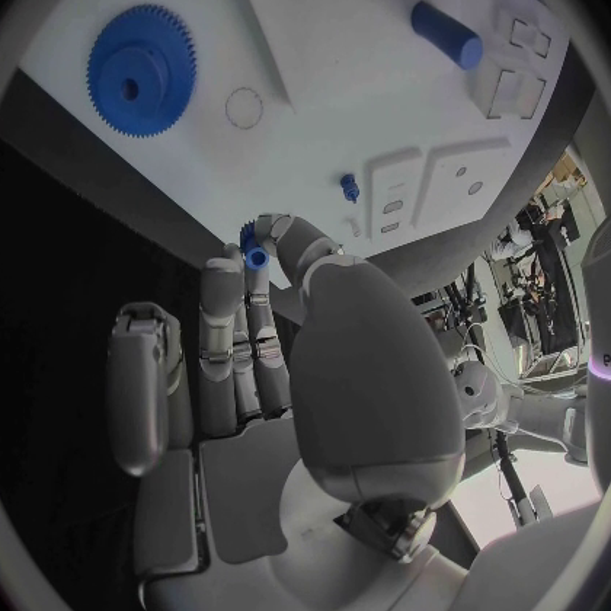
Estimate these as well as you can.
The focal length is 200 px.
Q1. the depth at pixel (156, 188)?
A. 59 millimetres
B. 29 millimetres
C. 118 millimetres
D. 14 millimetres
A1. C. 118 millimetres

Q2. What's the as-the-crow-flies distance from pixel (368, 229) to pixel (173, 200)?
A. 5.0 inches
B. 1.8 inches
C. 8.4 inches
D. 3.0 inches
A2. C. 8.4 inches

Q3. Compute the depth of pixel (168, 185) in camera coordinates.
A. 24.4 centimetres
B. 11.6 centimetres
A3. B. 11.6 centimetres

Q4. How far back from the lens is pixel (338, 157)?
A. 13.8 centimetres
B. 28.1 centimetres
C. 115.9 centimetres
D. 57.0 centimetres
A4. A. 13.8 centimetres

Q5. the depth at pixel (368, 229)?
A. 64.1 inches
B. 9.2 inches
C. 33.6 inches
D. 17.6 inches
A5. B. 9.2 inches

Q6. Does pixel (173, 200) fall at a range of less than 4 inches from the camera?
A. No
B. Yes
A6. A. No

